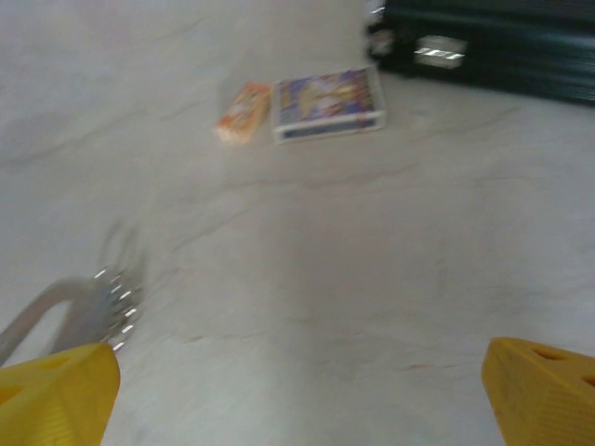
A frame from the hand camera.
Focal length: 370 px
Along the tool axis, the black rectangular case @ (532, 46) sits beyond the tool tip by 21.9 centimeters.
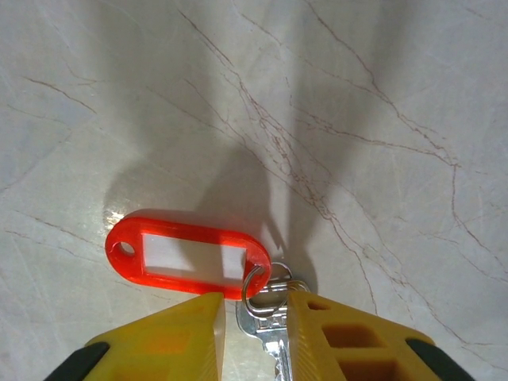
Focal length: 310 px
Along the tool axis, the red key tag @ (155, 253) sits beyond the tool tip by 0.9 centimeters.
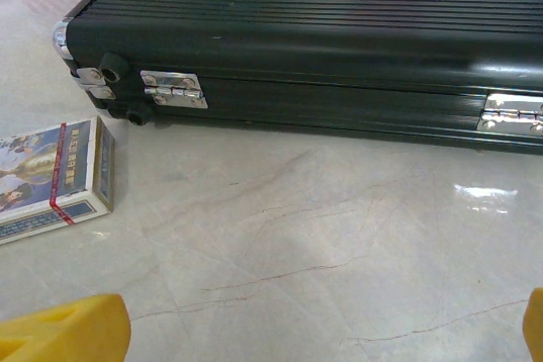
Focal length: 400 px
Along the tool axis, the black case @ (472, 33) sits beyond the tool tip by 11.7 centimeters.
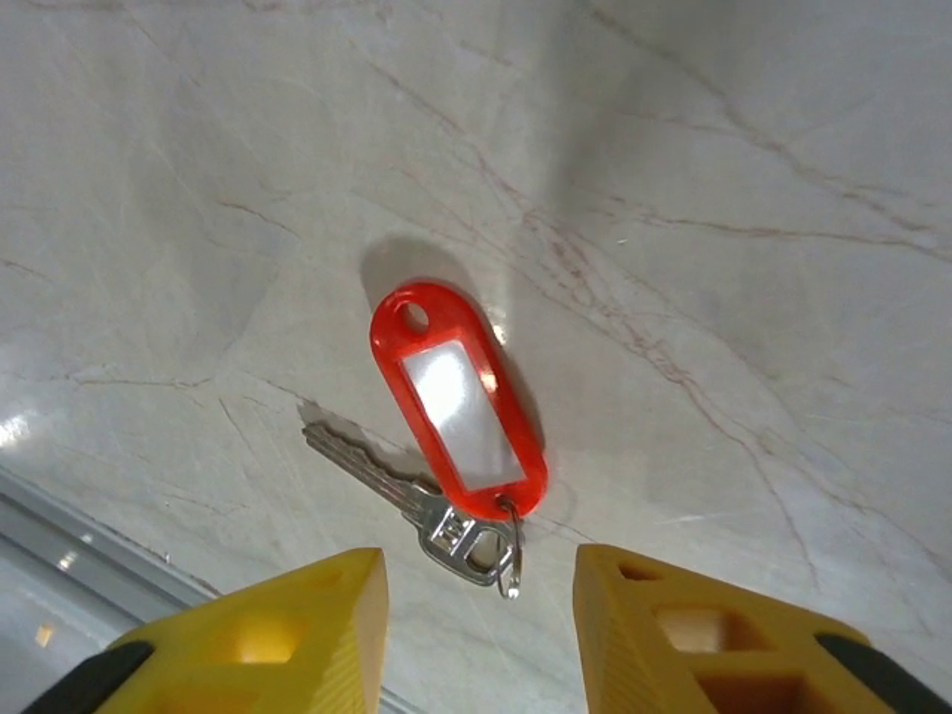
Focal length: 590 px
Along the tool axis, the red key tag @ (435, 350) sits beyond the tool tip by 2.7 centimeters.
